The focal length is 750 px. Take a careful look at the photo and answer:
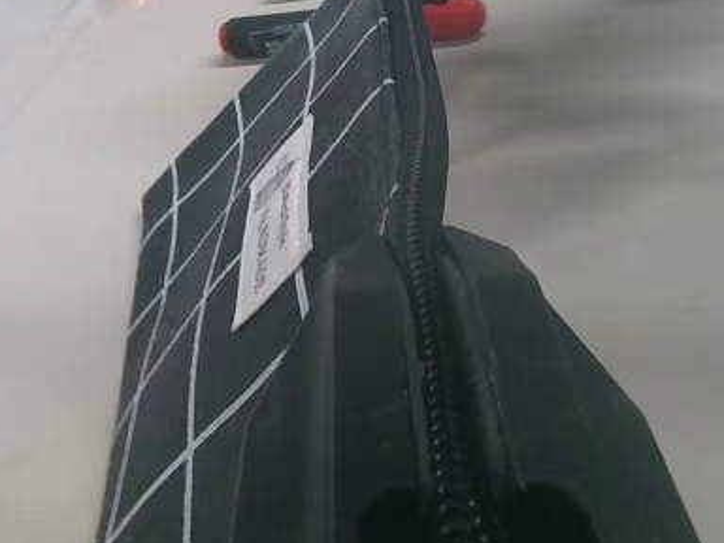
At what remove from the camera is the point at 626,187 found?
0.225m

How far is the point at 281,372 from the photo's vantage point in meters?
0.073

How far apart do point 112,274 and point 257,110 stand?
101 millimetres

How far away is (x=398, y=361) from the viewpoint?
0.067m

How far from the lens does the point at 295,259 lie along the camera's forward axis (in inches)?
5.52

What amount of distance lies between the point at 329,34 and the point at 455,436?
130 millimetres

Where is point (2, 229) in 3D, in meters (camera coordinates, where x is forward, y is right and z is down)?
(0.319, -0.156, -0.019)

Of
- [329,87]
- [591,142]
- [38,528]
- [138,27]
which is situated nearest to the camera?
[329,87]

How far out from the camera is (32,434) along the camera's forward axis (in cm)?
22.3

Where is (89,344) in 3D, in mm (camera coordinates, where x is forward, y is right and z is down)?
(246, -90, 24)

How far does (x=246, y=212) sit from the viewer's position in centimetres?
18.3

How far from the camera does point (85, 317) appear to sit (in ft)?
0.843

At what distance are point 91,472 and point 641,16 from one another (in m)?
0.266

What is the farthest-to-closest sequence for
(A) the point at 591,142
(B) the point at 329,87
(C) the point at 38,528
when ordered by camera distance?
(A) the point at 591,142, (C) the point at 38,528, (B) the point at 329,87

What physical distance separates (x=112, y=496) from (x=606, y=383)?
15.1 cm

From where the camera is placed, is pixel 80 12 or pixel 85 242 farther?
pixel 80 12

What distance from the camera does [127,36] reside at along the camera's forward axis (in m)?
0.450

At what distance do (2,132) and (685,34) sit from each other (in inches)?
13.42

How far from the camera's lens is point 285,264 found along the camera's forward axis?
0.145 metres

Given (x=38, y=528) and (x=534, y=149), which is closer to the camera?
(x=38, y=528)

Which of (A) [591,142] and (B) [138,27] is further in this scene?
(B) [138,27]

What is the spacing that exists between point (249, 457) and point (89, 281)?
221 mm

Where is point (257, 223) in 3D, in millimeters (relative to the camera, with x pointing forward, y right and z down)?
(170, -24, -11)
